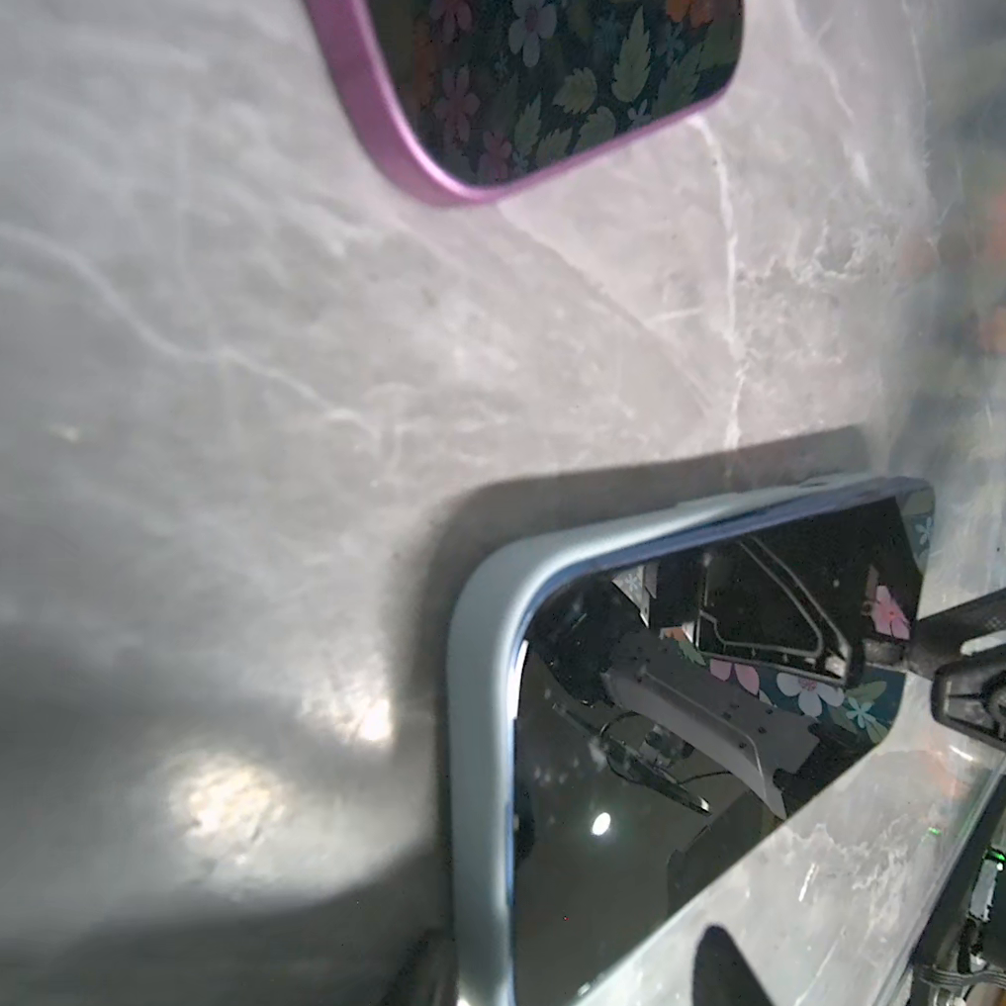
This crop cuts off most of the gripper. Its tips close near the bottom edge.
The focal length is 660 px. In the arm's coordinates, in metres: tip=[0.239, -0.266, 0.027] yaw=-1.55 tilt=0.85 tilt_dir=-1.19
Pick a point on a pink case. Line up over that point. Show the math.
Pink case: at (351, 31)
Going straight down, the gripper lands at: (549, 951)
Gap right in the picture ~ -0.022 m
Gap up in the picture ~ 0.105 m
Picture right, in the arm's axes = (cos(yaw), sin(yaw)) = (cos(-1.55), sin(-1.55)) = (0.021, -1.000)
Picture up, in the arm's axes = (-sin(yaw), cos(yaw)) = (1.000, 0.021)
Move = gap right * picture right + gap up * picture up = -0.022 * (0.021, -1.000) + 0.105 * (1.000, 0.021) = (0.105, 0.024) m
Target = tip + move = (0.239, -0.266) + (0.105, 0.024) = (0.344, -0.242) m
Distance to move = sqrt(0.105**2 + 0.024**2) = 0.108 m
Lined up before the move (within 0.02 m)? 0.108 >= 0.02, so no
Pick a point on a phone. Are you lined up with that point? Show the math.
Phone: at (490, 84)
Going straight down, the gripper lands at: (549, 951)
Gap right in the picture ~ -0.006 m
Gap up in the picture ~ 0.106 m
Picture right, in the arm's axes = (cos(yaw), sin(yaw)) = (cos(-1.55), sin(-1.55)) = (0.021, -1.000)
Picture up, in the arm's axes = (-sin(yaw), cos(yaw)) = (1.000, 0.021)
Move = gap right * picture right + gap up * picture up = -0.006 * (0.021, -1.000) + 0.106 * (1.000, 0.021) = (0.106, 0.008) m
Target = tip + move = (0.239, -0.266) + (0.106, 0.008) = (0.345, -0.258) m
Distance to move = sqrt(0.106**2 + 0.008**2) = 0.106 m
Lined up (within 0.02 m)? 0.106 >= 0.02, so no
